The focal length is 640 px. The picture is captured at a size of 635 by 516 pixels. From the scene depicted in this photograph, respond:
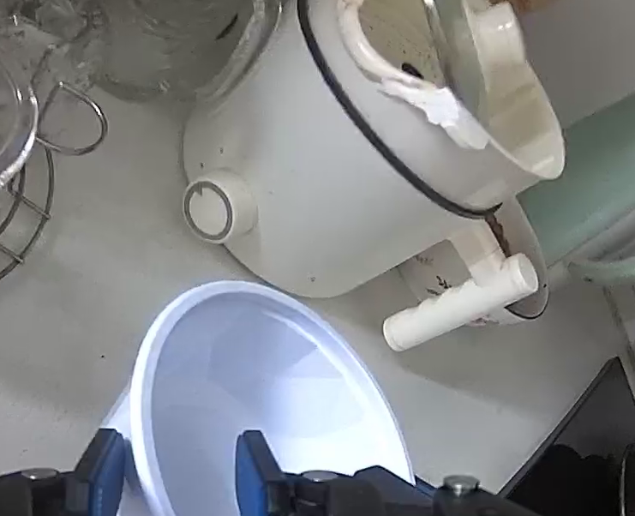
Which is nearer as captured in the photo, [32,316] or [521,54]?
[32,316]

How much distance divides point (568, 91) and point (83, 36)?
77.3cm

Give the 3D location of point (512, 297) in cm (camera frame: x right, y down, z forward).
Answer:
(11.8, 2.2, 37.2)

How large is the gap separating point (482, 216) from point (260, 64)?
0.15m

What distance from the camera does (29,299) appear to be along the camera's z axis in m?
0.29

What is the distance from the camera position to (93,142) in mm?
358

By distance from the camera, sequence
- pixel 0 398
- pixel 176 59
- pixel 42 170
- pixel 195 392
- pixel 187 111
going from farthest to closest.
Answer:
pixel 187 111 → pixel 176 59 → pixel 42 170 → pixel 0 398 → pixel 195 392

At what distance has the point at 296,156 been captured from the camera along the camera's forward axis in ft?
1.08

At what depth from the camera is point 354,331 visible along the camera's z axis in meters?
0.44

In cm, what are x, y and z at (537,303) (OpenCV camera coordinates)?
(18.2, 3.4, 50.5)

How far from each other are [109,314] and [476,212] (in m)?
0.20

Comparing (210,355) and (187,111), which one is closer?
(210,355)

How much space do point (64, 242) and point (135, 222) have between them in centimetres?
4.9

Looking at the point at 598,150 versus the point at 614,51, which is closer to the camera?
the point at 598,150

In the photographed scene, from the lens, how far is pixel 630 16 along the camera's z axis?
781 millimetres

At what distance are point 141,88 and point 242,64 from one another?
0.09 meters

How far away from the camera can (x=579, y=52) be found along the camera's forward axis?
0.84 m

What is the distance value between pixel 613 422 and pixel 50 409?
648 mm

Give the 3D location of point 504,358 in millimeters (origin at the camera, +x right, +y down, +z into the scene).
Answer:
(175, 89, 573)

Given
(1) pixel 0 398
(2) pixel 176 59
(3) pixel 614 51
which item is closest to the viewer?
(1) pixel 0 398

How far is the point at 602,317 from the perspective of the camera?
81.4cm

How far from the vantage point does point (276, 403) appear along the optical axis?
0.21m

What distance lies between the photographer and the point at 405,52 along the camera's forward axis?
291 millimetres
